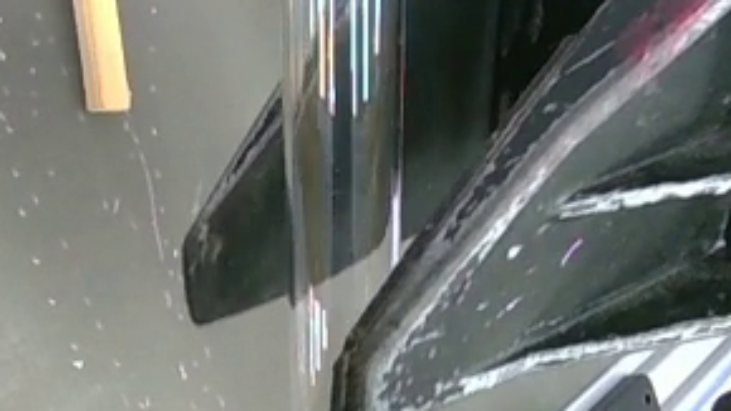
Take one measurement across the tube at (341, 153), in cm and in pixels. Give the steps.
Actual size ≈ 1.5 cm
Edge pixels: (286, 153), (397, 153)
Size in the image = 397 − 286 = 111 px
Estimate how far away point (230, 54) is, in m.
0.382
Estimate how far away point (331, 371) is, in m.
0.132
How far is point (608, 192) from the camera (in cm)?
12.6
